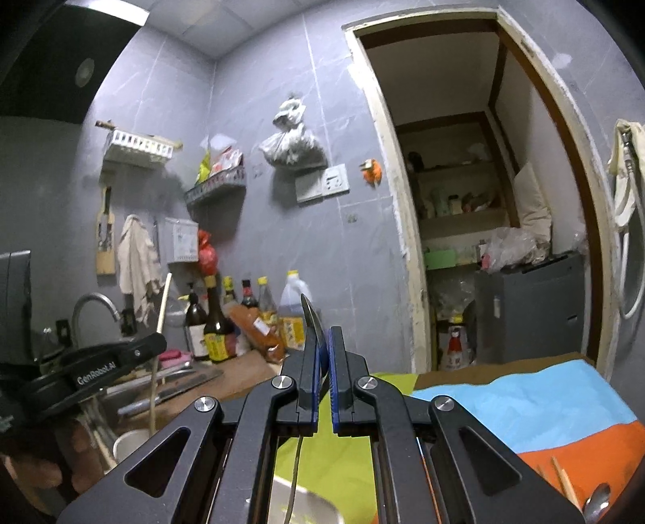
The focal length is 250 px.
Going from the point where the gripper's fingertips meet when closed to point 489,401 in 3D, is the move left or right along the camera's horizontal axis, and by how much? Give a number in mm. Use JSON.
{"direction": "right", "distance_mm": 244}

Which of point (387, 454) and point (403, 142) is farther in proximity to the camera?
point (403, 142)

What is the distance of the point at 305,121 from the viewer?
75.0cm

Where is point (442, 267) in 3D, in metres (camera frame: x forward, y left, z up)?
(1.620, -0.878, 0.010)

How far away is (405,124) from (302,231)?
164.7cm

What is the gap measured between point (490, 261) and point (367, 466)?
1078mm

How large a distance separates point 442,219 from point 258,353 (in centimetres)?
171.2

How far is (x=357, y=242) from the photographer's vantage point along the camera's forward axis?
0.70 metres

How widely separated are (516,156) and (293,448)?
1.98 m

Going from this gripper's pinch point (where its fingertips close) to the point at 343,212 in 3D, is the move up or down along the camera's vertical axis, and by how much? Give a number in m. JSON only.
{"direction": "up", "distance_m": 0.203}

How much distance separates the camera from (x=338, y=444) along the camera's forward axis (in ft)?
0.86

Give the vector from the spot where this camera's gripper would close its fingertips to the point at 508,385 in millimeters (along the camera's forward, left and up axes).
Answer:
(141, -292, -145)

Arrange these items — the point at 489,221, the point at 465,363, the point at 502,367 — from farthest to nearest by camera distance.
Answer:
the point at 489,221, the point at 465,363, the point at 502,367

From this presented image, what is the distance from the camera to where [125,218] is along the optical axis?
0.62 metres

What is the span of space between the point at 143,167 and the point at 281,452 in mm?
954

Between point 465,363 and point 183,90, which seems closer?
point 183,90

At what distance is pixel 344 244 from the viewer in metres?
0.71

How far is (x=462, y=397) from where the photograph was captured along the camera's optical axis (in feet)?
0.95

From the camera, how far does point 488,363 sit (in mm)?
1038

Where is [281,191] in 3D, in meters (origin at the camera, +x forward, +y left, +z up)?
(0.799, 0.130, 0.262)

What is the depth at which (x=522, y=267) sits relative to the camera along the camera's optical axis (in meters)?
0.82

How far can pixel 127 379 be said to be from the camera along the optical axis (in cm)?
49.3

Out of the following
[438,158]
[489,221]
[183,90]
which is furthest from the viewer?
[438,158]

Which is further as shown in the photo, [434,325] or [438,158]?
[438,158]

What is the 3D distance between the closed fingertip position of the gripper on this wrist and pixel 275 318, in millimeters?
693

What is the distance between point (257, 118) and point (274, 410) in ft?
3.41

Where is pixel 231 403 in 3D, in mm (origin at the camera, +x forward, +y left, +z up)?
(71, 30, -46)
